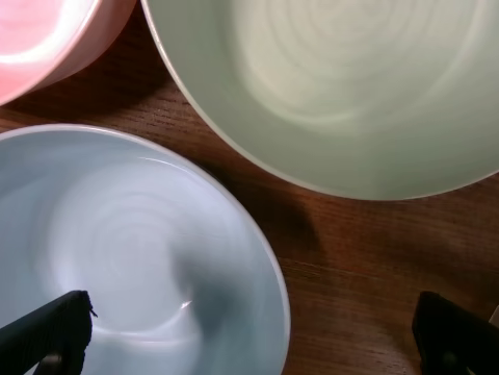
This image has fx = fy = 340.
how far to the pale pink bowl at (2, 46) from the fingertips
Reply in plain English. Distance from the claw tips to the pale pink bowl is estimated at 132 mm.
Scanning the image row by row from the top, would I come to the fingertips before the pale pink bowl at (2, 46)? No.
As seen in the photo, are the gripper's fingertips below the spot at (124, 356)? No.
